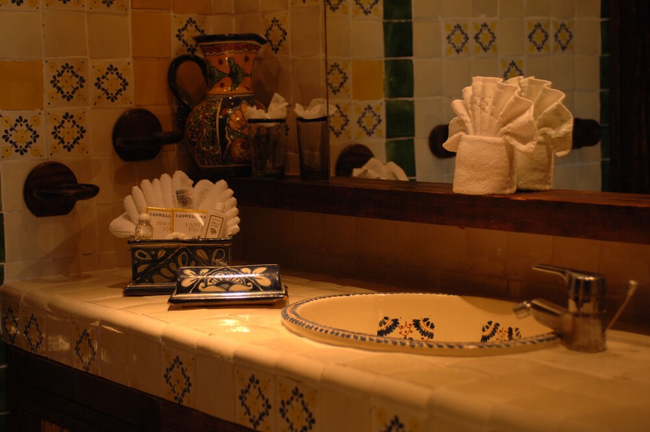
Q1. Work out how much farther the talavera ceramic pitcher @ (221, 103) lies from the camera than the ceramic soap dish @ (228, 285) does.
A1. by 0.39 m

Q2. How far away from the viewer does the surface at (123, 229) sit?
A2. The depth is 2.31 m.

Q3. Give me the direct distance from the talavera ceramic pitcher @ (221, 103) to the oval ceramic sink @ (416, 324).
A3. That's roughly 0.67 m.

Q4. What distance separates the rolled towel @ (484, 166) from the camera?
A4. 2.01 m.

